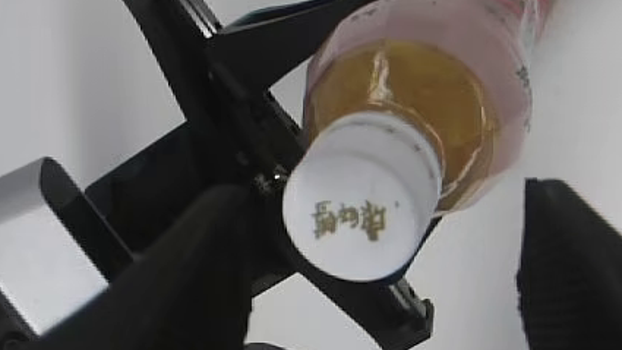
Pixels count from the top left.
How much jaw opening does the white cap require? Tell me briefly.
Something like 1.2 inches.
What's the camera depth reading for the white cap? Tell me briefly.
Looks like 5.6 inches.
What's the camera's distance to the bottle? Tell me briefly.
6.6 inches from the camera.
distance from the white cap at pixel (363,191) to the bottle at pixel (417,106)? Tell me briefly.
Looks like 1.3 inches.
